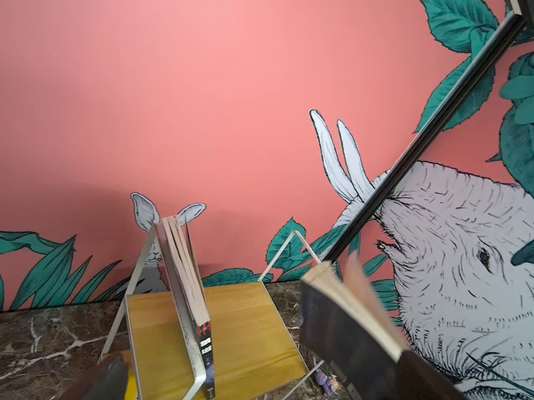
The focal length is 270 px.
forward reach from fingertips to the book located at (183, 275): 16.4 cm
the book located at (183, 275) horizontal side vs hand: Left
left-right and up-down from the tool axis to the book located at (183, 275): Left: 7.9 cm / down: 9.8 cm
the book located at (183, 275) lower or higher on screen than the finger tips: Higher
